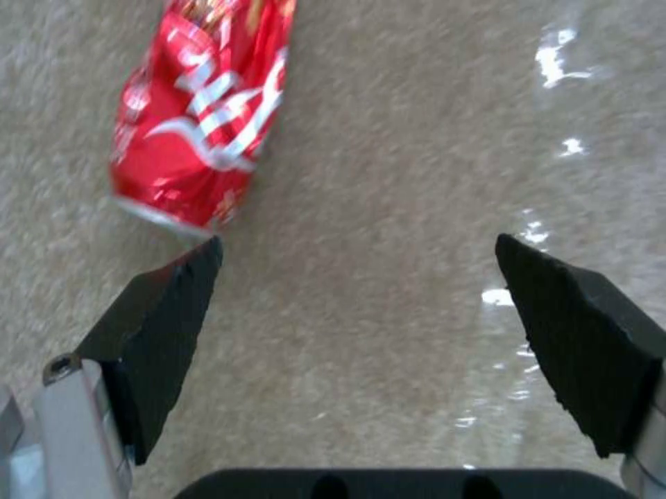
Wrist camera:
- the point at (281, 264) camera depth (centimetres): 18.8
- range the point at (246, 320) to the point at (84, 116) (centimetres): 11.6
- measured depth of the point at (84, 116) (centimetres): 17.5
